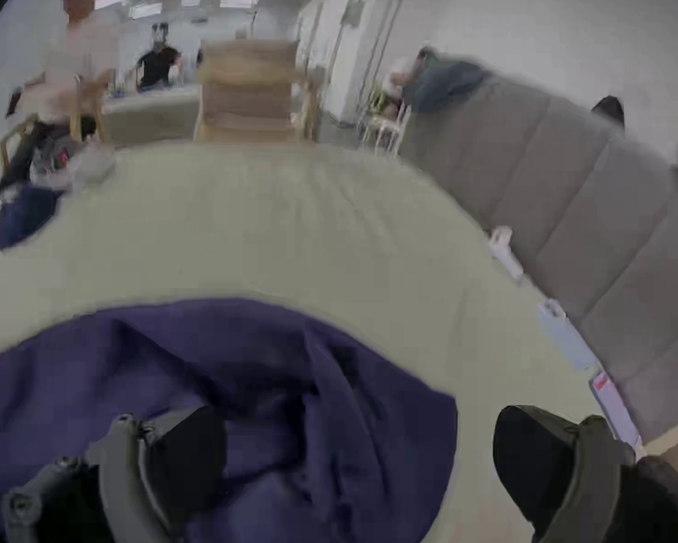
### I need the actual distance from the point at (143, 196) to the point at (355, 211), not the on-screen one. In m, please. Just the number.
0.414

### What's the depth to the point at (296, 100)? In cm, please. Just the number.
100.9

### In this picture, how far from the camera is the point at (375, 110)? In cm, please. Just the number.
240.8

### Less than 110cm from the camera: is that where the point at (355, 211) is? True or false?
True

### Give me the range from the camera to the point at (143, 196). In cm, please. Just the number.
40.0

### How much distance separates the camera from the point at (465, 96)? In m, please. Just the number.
0.545

